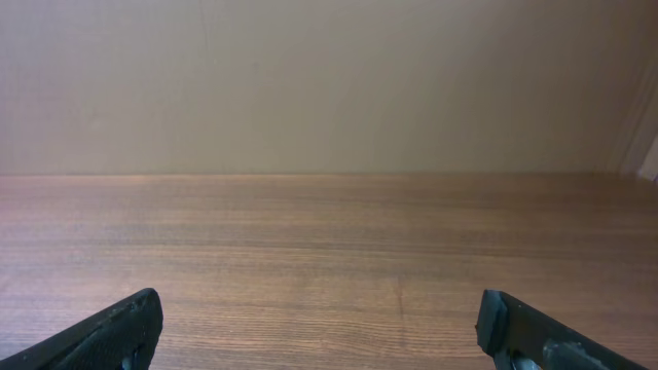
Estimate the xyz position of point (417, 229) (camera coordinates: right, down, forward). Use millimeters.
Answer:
(126, 62, 457)

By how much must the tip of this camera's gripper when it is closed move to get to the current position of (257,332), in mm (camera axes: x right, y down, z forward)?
(-64, 104, 217)

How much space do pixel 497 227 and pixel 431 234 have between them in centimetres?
9.5

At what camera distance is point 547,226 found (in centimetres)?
45.6

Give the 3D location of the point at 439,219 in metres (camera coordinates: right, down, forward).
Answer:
(0.164, 0.051, 0.480)

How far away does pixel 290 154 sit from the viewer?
2.068ft

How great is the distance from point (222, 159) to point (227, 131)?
60 mm

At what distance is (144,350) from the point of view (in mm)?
86

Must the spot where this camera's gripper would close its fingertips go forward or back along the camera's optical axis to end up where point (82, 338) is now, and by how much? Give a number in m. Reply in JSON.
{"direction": "back", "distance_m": 0.030}

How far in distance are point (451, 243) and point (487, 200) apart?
14.1 centimetres

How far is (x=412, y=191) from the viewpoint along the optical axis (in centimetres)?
55.9

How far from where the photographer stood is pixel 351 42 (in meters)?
0.54

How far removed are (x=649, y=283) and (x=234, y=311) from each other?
43.9 centimetres

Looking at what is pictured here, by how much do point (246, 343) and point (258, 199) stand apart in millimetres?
276

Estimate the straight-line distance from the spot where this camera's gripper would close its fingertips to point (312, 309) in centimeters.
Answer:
25.7

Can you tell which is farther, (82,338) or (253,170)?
(253,170)

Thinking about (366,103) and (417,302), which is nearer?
(417,302)

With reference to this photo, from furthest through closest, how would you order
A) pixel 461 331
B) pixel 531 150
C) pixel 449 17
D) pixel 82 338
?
pixel 531 150 > pixel 449 17 > pixel 461 331 > pixel 82 338

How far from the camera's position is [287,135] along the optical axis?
613 mm

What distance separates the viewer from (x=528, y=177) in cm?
59.6

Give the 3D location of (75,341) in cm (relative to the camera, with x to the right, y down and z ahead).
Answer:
(-4.8, 3.0, 6.3)

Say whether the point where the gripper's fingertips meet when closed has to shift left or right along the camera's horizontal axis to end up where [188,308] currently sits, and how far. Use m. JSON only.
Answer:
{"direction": "left", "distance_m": 0.140}

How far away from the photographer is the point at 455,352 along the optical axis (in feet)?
0.94

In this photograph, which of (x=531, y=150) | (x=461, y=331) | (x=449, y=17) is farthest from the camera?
(x=531, y=150)

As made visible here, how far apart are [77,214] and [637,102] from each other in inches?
36.63

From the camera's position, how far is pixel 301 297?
35.0 cm

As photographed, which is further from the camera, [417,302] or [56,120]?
[56,120]
